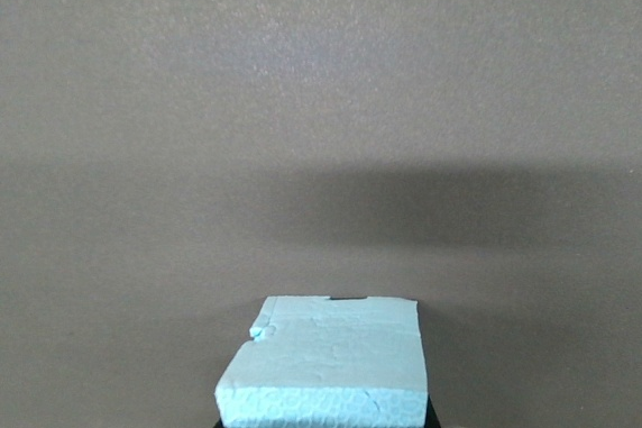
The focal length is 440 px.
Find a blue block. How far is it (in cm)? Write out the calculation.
Pixel: (320, 395)
Opposite edges: (220, 410), (425, 410)
Apparent size = 425 - 220 = 205 px
True size ≈ 5.6 cm
Depth = focal length * true size / apparent size = 440 * 5.6 / 205 = 12.0 cm
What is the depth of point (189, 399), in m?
0.18
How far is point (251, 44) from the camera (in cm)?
14.0
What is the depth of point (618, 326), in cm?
16.4
